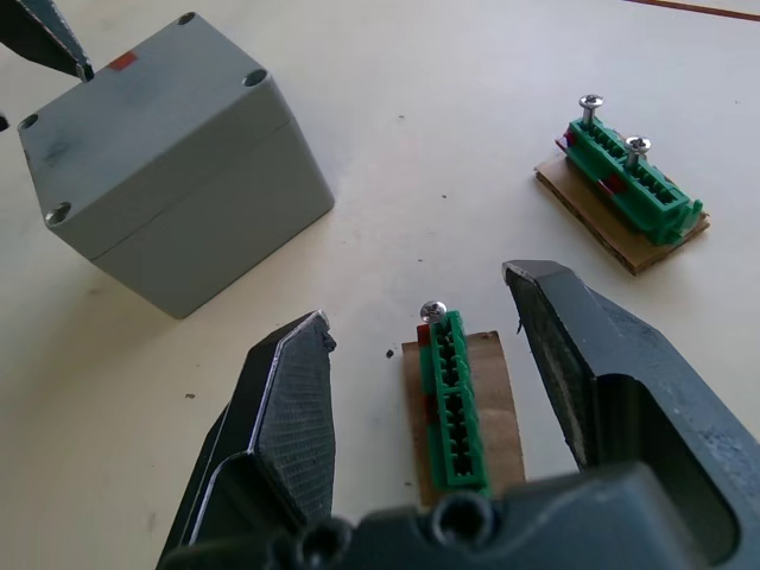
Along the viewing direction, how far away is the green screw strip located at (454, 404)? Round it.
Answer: around 12 centimeters
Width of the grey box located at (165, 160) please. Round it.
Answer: around 8 centimeters
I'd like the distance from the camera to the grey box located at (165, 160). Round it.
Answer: around 13 centimeters
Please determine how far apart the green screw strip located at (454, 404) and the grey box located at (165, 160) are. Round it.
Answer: around 11 centimeters
